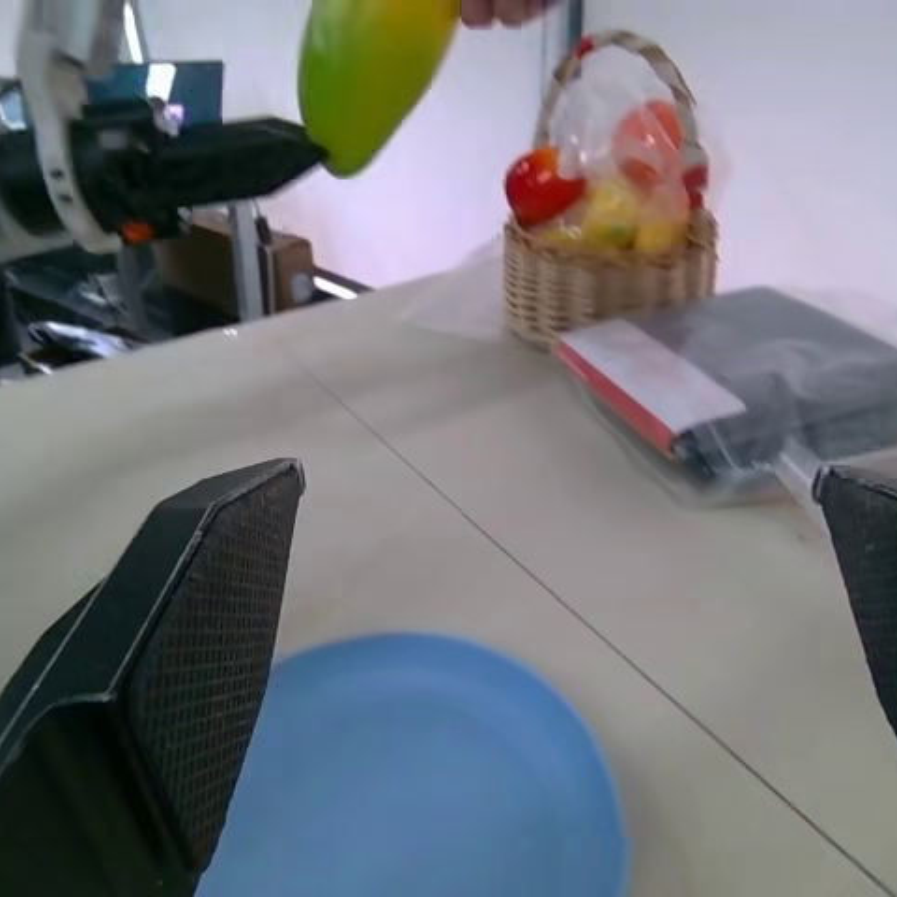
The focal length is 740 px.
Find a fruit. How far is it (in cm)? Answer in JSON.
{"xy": [372, 55], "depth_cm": 31.0}
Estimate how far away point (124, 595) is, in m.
0.064
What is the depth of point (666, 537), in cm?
45.8
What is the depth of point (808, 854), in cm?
29.0
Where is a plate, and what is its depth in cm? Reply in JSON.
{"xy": [417, 767], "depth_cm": 32.4}
